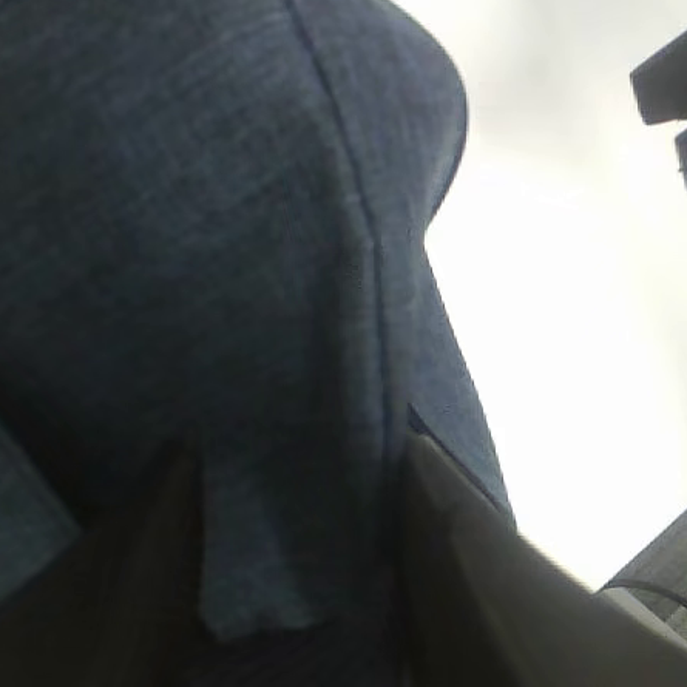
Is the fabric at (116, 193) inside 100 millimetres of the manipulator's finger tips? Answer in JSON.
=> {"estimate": true}
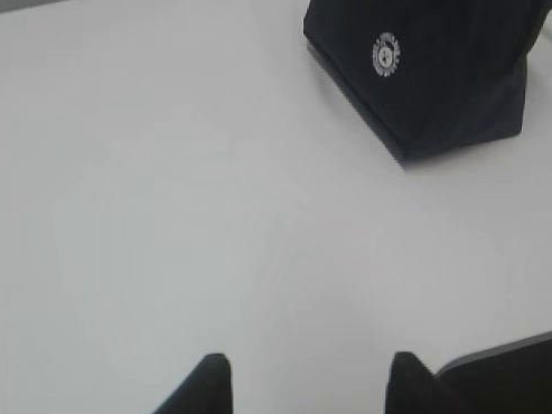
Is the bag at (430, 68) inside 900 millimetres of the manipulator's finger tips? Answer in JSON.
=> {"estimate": true}
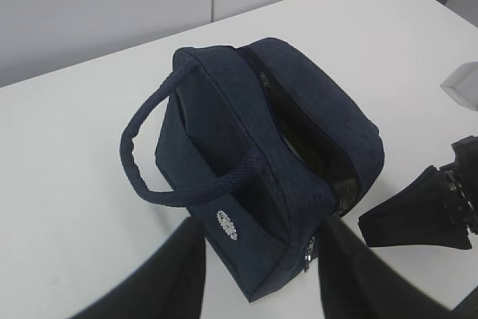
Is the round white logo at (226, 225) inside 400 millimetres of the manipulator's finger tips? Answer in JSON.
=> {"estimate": true}
